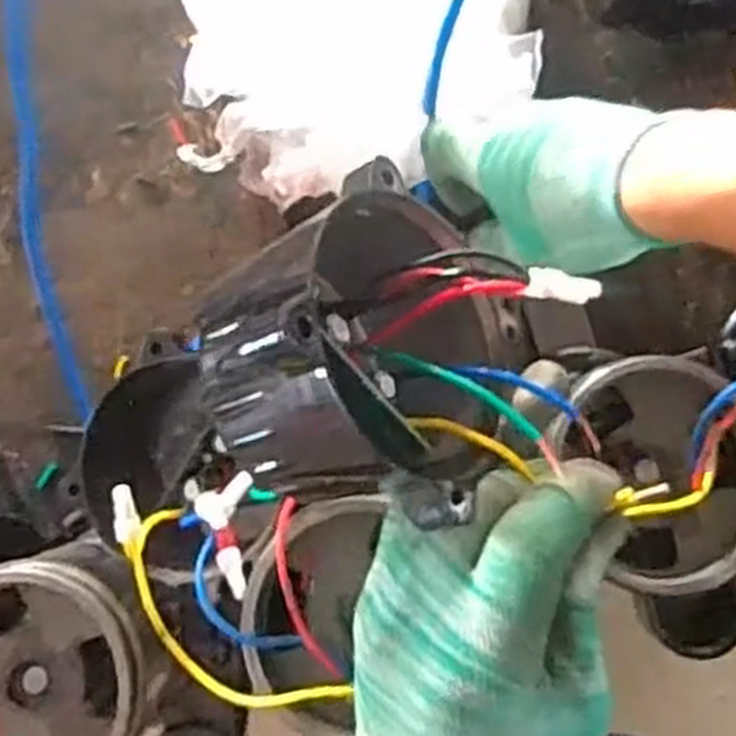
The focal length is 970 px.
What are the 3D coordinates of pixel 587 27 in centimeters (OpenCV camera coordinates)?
(14.0, -21.7, 59.4)

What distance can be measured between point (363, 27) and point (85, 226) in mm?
206

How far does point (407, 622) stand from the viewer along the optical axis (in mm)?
304

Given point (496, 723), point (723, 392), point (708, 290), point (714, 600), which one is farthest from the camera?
point (708, 290)

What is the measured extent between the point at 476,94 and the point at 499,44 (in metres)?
0.03

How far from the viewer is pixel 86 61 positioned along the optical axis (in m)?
0.59

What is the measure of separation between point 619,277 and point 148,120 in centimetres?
30.2

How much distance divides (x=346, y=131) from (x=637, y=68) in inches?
7.91

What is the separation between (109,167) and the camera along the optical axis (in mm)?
592

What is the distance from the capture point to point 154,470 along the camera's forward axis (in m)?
0.45

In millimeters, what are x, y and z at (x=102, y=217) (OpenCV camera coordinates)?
(-160, -92, 590)

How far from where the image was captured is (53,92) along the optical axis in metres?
0.60

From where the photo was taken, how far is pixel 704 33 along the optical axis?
1.906 feet

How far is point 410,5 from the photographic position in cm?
53.4

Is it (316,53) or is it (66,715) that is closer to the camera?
(66,715)

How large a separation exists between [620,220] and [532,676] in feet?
0.61

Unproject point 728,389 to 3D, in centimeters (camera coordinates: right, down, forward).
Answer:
(14.2, 0.8, 38.2)

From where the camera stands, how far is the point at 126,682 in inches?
15.21

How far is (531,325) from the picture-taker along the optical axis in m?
0.57

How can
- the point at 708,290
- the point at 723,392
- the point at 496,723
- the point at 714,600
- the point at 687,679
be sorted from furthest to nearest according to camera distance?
the point at 687,679
the point at 708,290
the point at 714,600
the point at 723,392
the point at 496,723

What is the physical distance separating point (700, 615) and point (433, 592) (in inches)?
10.57

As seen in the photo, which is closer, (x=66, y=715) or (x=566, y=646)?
(x=566, y=646)

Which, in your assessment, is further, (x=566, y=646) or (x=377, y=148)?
(x=377, y=148)
